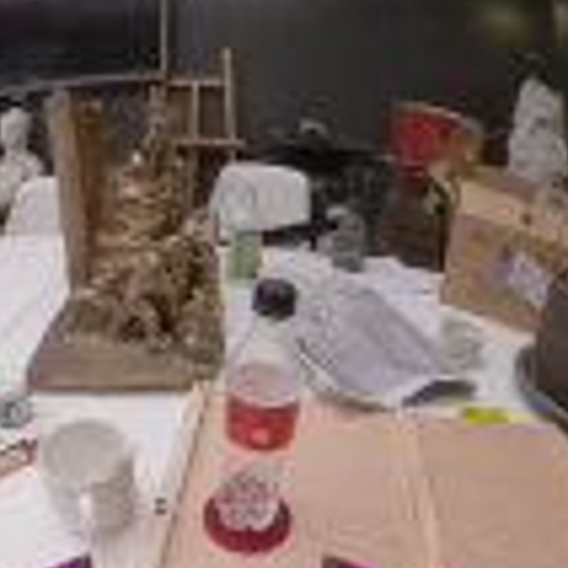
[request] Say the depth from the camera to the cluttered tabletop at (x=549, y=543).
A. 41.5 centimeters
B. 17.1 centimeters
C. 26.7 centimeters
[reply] A. 41.5 centimeters
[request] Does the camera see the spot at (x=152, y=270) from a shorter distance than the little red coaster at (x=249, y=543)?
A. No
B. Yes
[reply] A. No
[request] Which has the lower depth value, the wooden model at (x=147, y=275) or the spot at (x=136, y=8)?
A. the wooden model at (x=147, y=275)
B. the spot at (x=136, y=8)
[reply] A. the wooden model at (x=147, y=275)
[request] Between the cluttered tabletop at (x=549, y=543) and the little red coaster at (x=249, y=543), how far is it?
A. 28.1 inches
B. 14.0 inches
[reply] B. 14.0 inches
